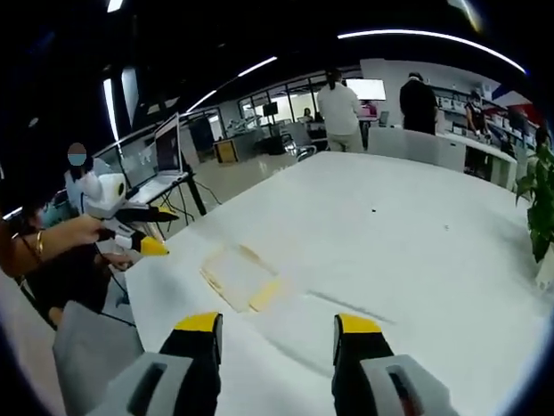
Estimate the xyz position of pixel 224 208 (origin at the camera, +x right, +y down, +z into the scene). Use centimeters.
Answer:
(-19.2, 0.2, 66.5)

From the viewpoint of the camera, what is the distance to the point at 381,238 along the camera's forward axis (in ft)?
1.18

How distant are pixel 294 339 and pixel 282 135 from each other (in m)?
5.19

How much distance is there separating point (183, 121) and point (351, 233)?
20.457 feet

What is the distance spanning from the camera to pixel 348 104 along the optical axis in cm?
161.3

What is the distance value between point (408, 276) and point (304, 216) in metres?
0.31

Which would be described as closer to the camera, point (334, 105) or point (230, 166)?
point (334, 105)

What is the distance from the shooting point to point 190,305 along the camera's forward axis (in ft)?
0.98

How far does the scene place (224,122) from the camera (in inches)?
220.15

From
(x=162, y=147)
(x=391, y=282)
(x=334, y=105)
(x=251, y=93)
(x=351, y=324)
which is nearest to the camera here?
(x=351, y=324)

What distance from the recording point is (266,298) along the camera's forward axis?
0.956ft

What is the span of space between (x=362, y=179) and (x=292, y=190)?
0.27 m

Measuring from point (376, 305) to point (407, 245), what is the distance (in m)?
0.17

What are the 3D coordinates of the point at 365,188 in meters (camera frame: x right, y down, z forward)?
(0.300, -0.071, 0.586)

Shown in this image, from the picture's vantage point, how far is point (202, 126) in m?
5.37

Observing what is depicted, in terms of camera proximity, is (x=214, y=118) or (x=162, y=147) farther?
(x=214, y=118)

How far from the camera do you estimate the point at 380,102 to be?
335.1cm

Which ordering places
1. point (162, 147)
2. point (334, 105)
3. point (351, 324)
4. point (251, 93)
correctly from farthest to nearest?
point (251, 93), point (334, 105), point (162, 147), point (351, 324)

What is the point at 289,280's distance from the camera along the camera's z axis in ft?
1.05

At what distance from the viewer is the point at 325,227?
44.1 centimetres

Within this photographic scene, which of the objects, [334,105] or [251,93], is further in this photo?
[251,93]

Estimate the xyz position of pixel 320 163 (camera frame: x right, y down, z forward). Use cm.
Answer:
(22.0, -23.1, 92.8)

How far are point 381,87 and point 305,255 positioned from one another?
3.00 meters
